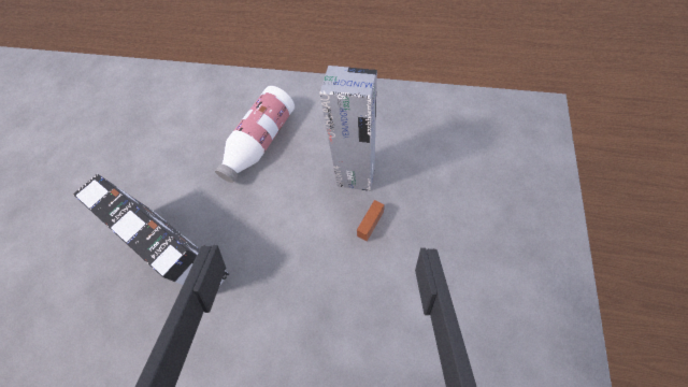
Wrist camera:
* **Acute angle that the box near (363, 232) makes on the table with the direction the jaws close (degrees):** 60
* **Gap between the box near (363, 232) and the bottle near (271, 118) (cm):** 18.9
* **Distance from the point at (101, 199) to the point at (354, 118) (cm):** 30.5
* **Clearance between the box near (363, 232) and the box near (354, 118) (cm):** 2.7
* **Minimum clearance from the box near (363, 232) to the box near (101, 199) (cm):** 18.0
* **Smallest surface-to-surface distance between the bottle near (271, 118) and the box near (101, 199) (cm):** 9.6
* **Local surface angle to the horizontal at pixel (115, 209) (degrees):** 0
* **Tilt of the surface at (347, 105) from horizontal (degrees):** 90
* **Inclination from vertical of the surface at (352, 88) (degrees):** 90
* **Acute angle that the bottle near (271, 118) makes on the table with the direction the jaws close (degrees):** 65
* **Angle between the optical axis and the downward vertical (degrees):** 28
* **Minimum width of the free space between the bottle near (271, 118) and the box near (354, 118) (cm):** 11.7
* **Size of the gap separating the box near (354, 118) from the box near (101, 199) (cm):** 19.4
